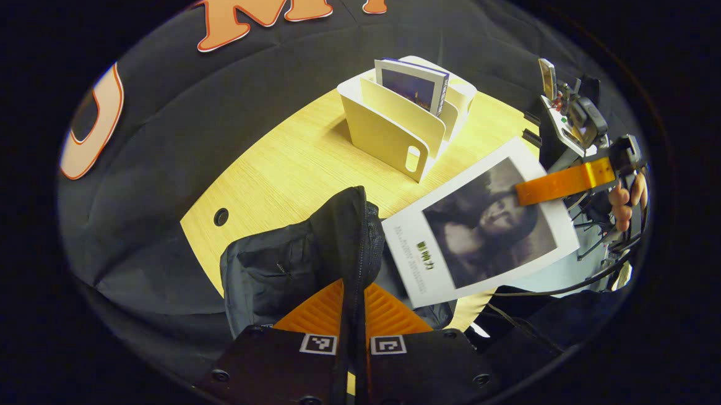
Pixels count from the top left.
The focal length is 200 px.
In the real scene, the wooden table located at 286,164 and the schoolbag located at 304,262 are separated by 0.325 meters, point to point.
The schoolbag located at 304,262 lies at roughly 0.343 meters from the camera.
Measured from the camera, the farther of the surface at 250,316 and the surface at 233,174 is the surface at 233,174.
